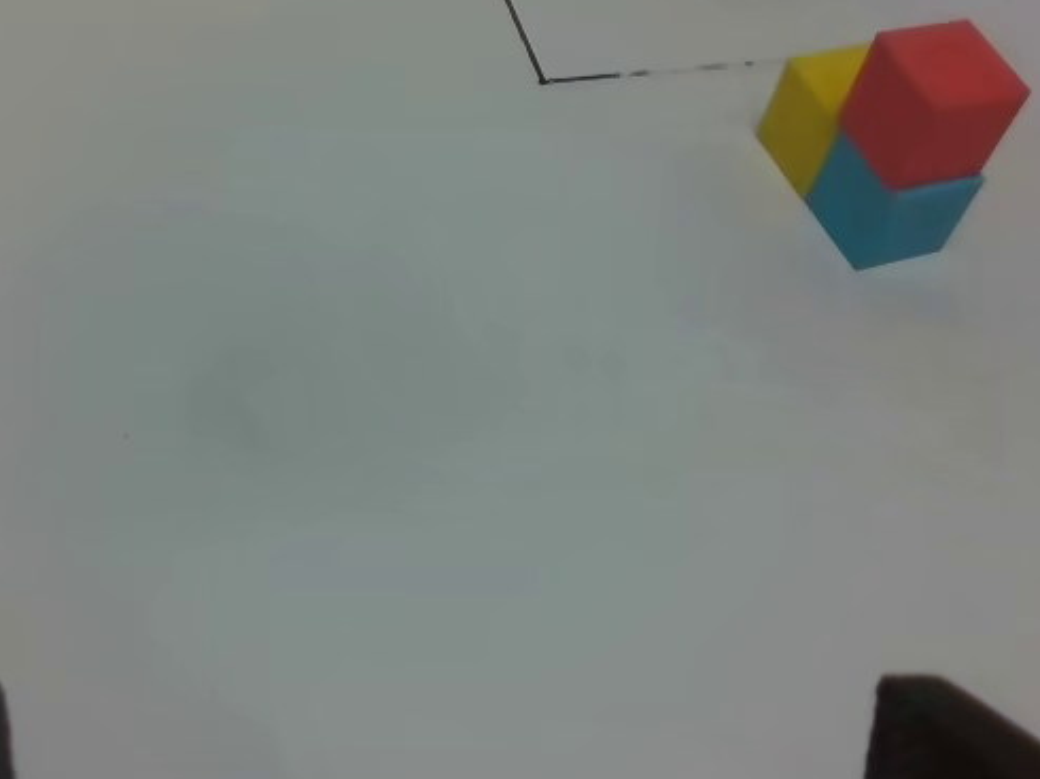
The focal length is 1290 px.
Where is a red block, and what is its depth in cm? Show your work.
Location: (937, 98)
Endpoints: (865, 65), (994, 146)
Apparent span = sqrt((994 - 865)**2 + (146 - 65)**2) = 152 px
True span ~ 5.2 cm
Distance from the camera = focal length * true span / apparent span = 1290 * 5.2 / 152 = 44.1 cm
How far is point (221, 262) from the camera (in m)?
0.47
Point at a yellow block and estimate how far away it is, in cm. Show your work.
Location: (799, 130)
Endpoints: (781, 170), (833, 52)
Apparent span = sqrt((833 - 781)**2 + (170 - 52)**2) = 129 px
True span ~ 4.8 cm
Distance from the camera = focal length * true span / apparent span = 1290 * 4.8 / 129 = 48.0 cm
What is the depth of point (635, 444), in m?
0.43
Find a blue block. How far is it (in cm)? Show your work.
Location: (879, 226)
Endpoints: (814, 189), (949, 232)
Apparent span = sqrt((949 - 814)**2 + (232 - 189)**2) = 142 px
True span ~ 5.1 cm
Distance from the camera = focal length * true span / apparent span = 1290 * 5.1 / 142 = 46.3 cm
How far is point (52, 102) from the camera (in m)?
0.51
